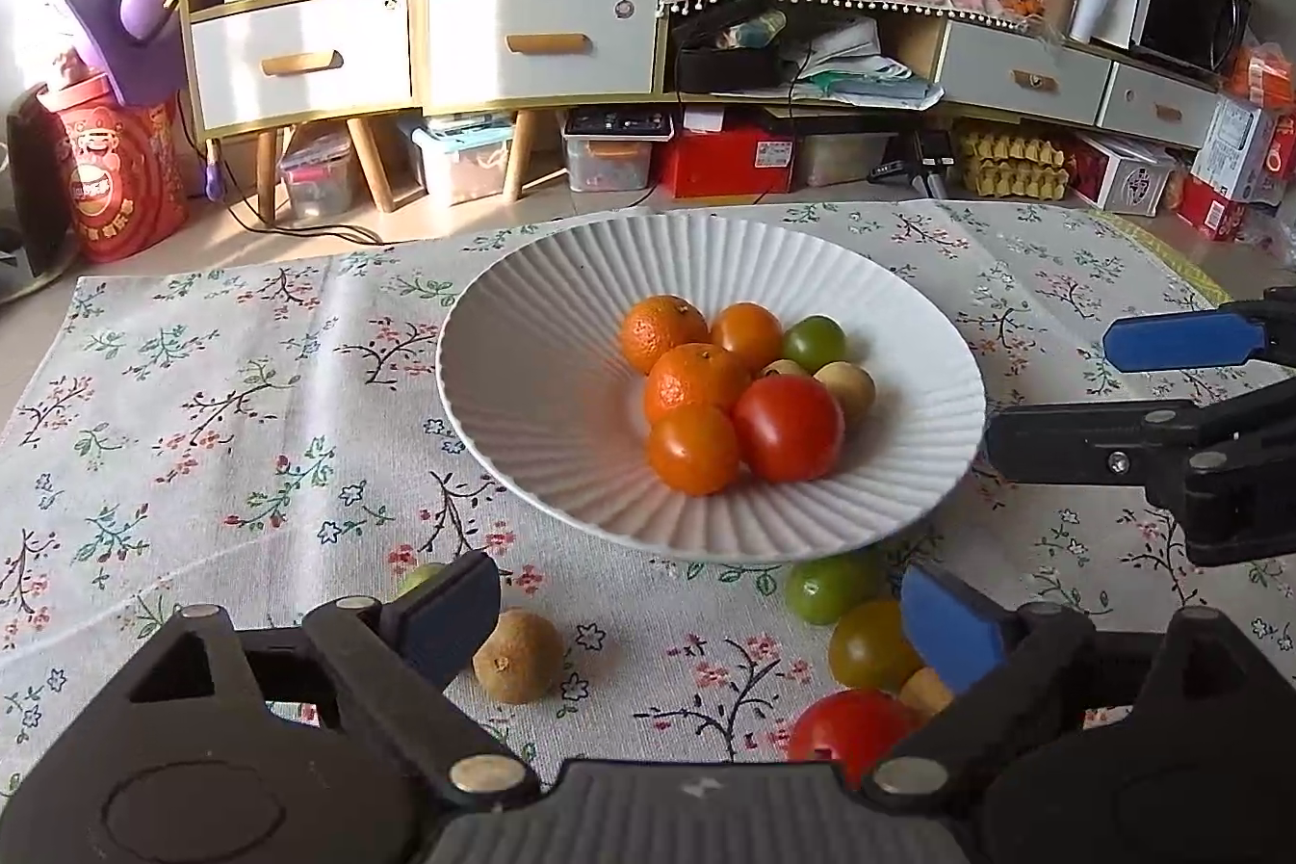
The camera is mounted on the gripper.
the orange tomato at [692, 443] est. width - 0.029 m
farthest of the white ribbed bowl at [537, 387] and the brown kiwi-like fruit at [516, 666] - The white ribbed bowl
